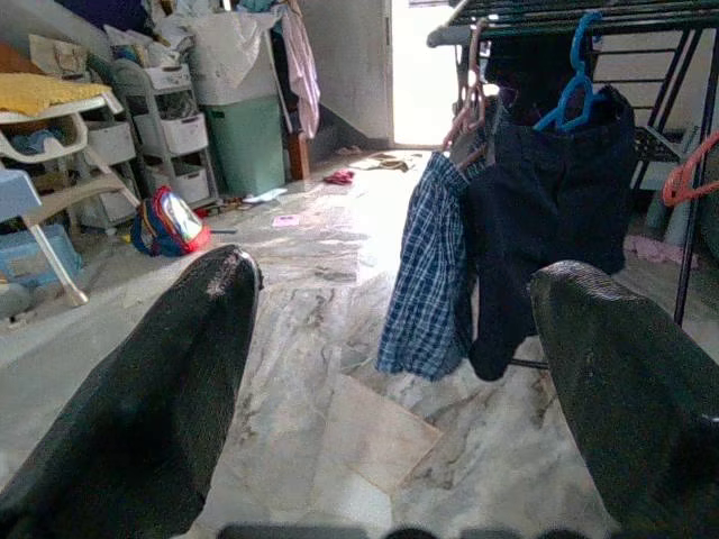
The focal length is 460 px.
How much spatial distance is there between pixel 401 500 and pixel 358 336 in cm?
54.2

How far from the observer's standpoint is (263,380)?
48.54 inches

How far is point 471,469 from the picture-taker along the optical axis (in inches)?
37.88

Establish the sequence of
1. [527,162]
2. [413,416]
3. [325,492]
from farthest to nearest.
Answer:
[413,416]
[325,492]
[527,162]

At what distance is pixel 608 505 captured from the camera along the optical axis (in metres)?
0.08

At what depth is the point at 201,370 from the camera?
6.7 cm

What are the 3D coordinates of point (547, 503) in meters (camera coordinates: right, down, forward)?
(0.361, 0.468, 0.890)

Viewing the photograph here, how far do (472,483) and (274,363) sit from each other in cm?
61.9

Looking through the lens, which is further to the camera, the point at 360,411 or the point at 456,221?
the point at 360,411

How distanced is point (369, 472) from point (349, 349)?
413 millimetres

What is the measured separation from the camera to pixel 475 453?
3.271ft

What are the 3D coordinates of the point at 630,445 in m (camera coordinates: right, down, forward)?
(0.041, 0.028, 0.069)

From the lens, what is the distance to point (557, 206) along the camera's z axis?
57.4 centimetres

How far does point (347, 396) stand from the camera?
45.78 inches

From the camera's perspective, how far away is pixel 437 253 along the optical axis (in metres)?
0.59

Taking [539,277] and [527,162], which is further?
[527,162]

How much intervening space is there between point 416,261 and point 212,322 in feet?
1.75

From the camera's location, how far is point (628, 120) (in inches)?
22.52

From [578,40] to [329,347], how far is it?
1024 mm

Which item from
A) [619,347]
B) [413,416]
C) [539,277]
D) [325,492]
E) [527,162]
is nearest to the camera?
[619,347]

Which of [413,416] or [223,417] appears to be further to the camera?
[413,416]

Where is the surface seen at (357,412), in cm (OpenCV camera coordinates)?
(-1.4, 36.2, 111.6)
